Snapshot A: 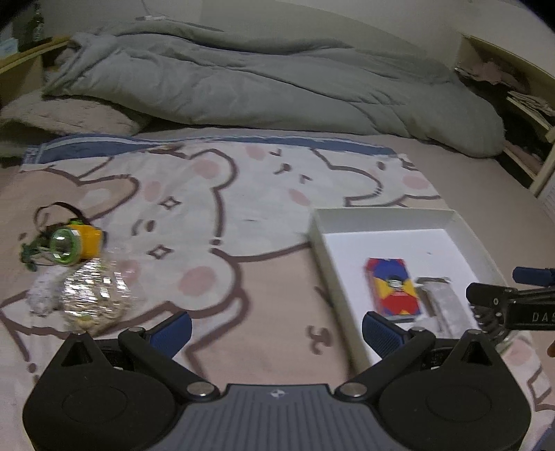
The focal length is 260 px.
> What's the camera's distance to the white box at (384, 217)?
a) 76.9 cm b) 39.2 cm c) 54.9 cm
b) 39.2 cm
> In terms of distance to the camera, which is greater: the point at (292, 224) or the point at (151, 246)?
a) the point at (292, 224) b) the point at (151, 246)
a) the point at (292, 224)
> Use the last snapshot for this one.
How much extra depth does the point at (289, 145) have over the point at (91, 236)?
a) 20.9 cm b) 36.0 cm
a) 20.9 cm
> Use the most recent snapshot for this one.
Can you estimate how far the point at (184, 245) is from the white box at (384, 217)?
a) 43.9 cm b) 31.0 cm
b) 31.0 cm
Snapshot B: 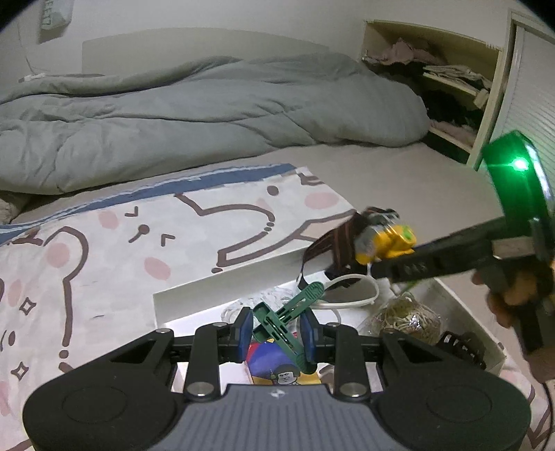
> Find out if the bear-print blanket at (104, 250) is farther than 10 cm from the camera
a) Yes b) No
a) Yes
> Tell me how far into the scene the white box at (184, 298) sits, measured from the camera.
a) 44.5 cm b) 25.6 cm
b) 25.6 cm
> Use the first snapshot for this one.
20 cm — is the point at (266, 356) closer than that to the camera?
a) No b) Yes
a) No
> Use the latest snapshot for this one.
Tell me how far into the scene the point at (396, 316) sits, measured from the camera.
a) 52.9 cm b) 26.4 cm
b) 26.4 cm
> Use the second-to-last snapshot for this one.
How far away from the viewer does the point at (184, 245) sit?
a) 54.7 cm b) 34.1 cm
b) 34.1 cm
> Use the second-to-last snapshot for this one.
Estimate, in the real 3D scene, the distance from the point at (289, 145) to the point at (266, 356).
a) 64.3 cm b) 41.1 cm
b) 41.1 cm
